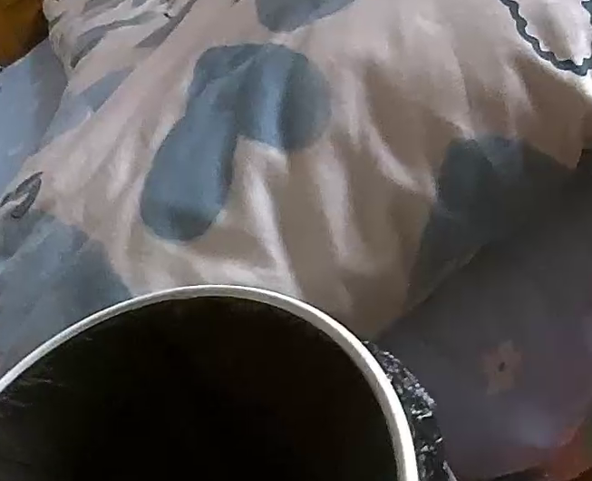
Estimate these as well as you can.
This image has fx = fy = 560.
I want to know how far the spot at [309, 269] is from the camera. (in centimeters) 27.6 cm
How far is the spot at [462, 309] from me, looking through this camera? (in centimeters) 37.9 cm
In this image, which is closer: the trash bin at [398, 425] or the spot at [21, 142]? The trash bin at [398, 425]
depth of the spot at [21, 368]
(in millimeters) 224 mm
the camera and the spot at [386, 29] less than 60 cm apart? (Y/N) Y
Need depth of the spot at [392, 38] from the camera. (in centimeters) 29.4 cm
